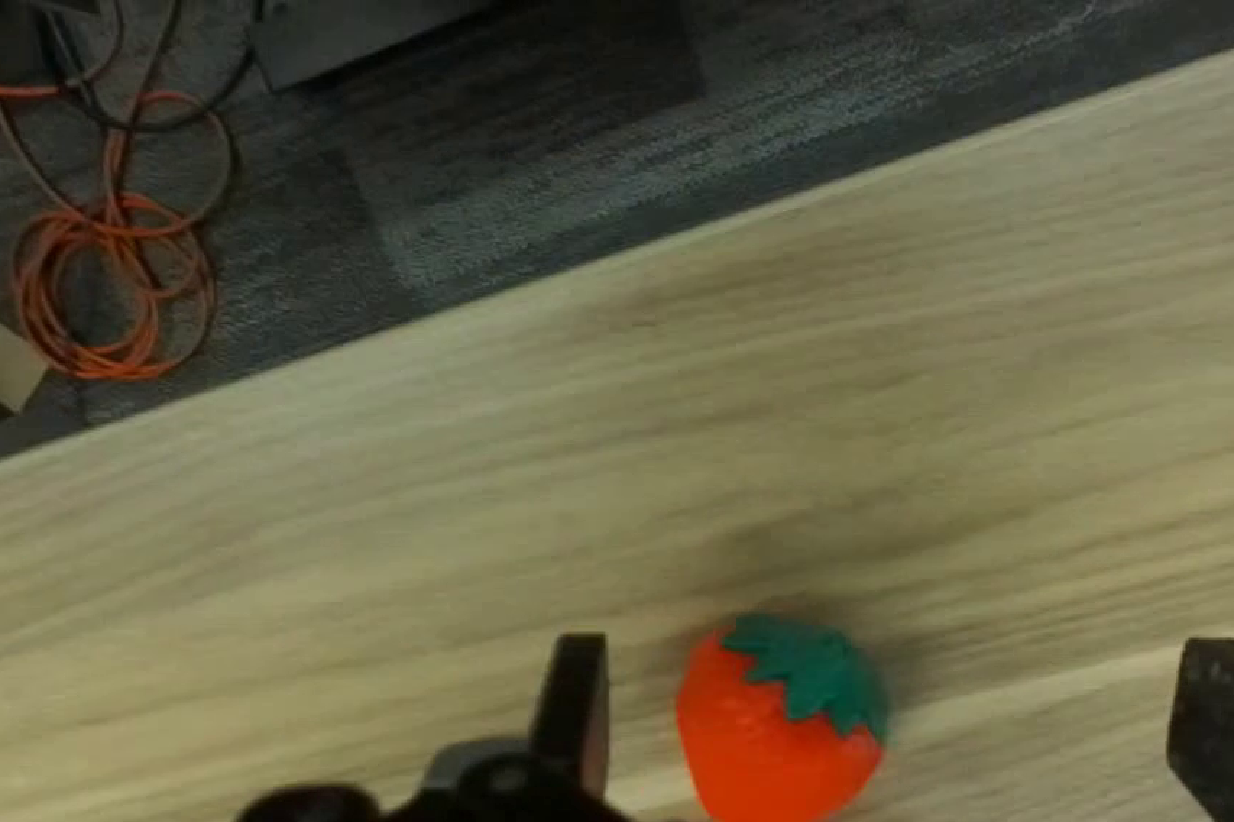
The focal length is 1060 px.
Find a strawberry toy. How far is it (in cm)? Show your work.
Location: (768, 737)
Opposite edges: (676, 721), (887, 721)
Size in the image = 887 − 676 = 211 px
Physical size ≈ 4.5 cm
Distance from the camera = focal length × physical size ÷ size in the image = 1060 × 4.5 ÷ 211 = 22.6 cm
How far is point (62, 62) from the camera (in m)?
1.195
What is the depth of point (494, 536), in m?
0.244
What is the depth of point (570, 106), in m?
1.219
